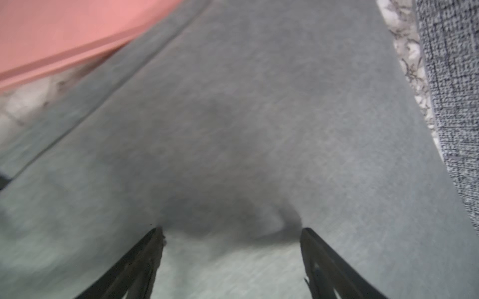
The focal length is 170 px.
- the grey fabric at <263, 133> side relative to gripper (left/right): right
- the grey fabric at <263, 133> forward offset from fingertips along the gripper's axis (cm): 3.3
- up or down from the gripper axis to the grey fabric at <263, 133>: up
